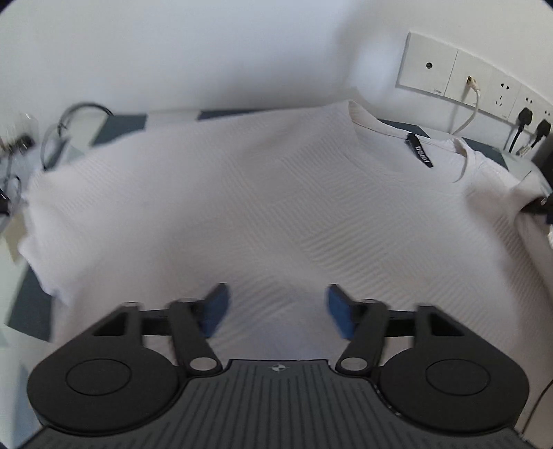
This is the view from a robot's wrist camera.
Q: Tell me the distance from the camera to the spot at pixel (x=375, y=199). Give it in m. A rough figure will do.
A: 0.21
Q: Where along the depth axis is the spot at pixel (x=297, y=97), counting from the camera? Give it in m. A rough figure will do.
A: 0.36
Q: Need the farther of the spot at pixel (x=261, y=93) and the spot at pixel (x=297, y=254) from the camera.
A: spot at pixel (x=261, y=93)
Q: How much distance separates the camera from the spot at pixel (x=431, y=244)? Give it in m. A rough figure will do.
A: 0.19
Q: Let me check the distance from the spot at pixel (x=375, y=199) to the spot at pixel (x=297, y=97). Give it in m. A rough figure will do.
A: 0.24
